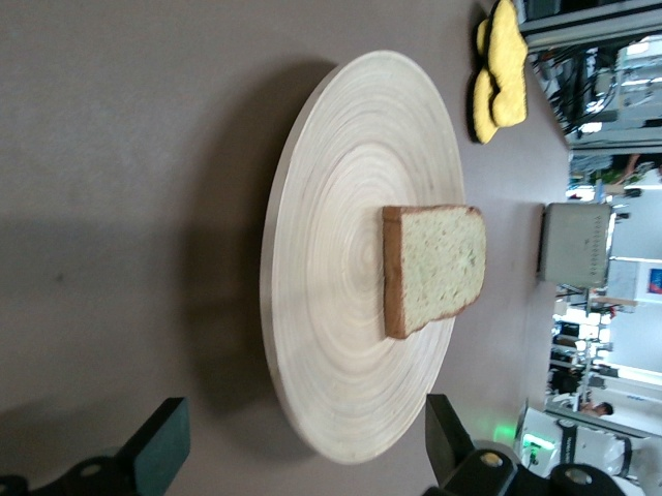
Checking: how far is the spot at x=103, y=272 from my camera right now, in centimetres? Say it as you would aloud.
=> seventeen centimetres
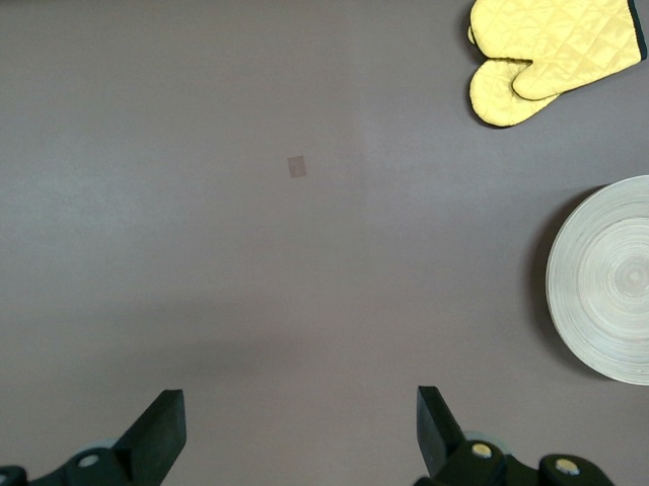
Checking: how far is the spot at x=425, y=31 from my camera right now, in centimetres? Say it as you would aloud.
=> fifty-seven centimetres
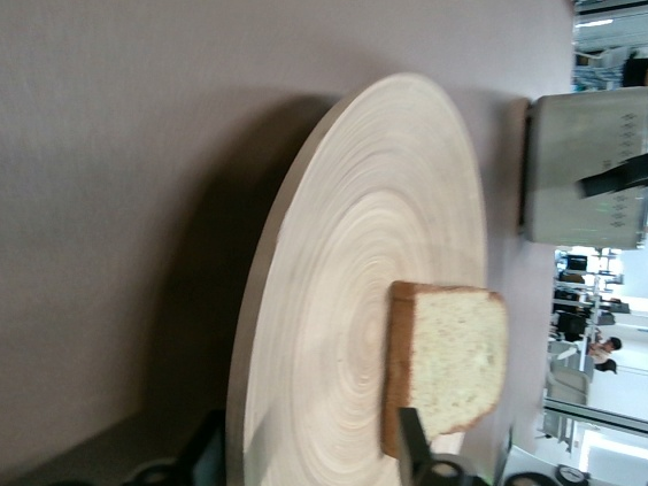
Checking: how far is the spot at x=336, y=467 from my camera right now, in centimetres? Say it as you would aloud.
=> twenty-three centimetres
